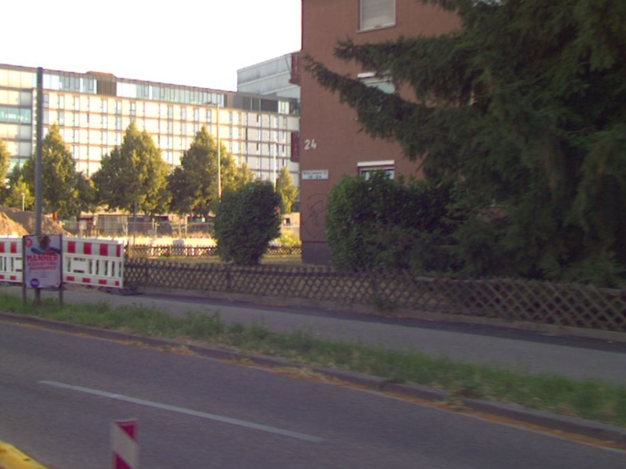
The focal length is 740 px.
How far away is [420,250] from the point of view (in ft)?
43.4

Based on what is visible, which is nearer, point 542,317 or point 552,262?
point 542,317

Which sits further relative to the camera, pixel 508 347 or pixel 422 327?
pixel 422 327

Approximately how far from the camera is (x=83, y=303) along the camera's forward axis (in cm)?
1347

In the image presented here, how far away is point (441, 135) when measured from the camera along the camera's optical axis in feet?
45.5

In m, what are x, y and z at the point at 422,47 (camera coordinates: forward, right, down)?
(15.04, 2.07, -3.56)

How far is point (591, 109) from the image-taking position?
12.6 m

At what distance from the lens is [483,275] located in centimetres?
1194

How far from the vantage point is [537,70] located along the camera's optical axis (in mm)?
12721

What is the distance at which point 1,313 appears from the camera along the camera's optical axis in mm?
11547

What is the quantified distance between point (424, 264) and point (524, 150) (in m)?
2.43

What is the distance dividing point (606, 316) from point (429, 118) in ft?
13.0

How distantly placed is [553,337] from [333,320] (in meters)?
3.02

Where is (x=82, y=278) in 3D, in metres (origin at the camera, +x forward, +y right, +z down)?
(15.01, -4.83, 0.93)

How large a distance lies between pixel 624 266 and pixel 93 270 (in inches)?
400

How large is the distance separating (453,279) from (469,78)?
3998mm

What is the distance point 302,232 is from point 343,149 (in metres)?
3.02

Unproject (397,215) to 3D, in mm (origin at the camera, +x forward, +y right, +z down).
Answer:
(17999, 1884, -425)

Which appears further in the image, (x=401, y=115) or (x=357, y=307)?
(x=401, y=115)

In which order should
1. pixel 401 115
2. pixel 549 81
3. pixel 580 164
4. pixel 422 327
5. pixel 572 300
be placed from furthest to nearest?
pixel 401 115
pixel 549 81
pixel 580 164
pixel 422 327
pixel 572 300

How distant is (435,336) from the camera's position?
33.3 ft

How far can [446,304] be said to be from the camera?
43.3 ft

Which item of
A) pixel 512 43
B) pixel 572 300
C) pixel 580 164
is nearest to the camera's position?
pixel 572 300
